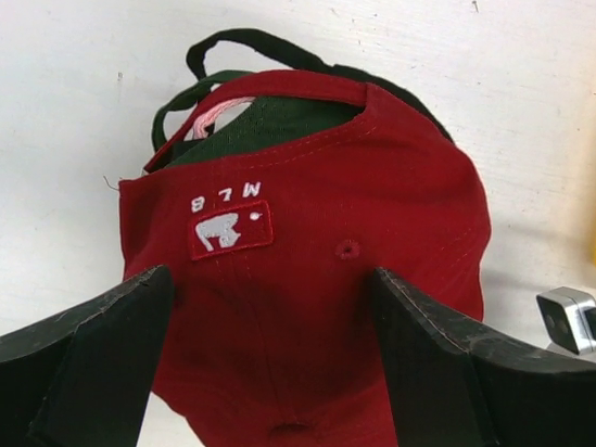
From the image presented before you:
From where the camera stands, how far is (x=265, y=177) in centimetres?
15.2

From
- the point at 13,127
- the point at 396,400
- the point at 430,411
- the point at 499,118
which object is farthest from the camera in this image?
the point at 499,118

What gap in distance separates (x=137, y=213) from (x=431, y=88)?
30.9 centimetres

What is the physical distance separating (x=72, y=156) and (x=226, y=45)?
0.541ft

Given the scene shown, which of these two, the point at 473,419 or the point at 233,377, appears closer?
the point at 473,419

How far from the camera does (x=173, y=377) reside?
160 millimetres

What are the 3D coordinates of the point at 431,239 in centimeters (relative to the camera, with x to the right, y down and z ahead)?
(5.0, 0.6, 16.2)

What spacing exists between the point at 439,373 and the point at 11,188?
39.7cm

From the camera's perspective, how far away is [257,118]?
0.543 feet

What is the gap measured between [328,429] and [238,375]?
41 millimetres

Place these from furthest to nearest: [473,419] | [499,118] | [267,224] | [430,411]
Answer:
1. [499,118]
2. [267,224]
3. [430,411]
4. [473,419]

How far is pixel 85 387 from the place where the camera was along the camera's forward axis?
0.285 ft

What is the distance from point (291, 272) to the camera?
14.7cm

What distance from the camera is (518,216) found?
0.41 meters

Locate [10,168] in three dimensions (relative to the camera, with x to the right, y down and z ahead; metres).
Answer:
(-0.250, -0.048, 0.359)

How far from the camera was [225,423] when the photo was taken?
16.6 cm

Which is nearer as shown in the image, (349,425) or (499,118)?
(349,425)

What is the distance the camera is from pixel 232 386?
0.16m

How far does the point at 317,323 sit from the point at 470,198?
0.08 meters

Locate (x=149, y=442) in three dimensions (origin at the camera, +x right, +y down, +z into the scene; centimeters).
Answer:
(-14.5, 21.3, 40.4)

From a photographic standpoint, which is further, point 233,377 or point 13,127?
point 13,127

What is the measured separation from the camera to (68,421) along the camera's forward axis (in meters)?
0.08

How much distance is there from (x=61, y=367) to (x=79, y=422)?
0.60 inches
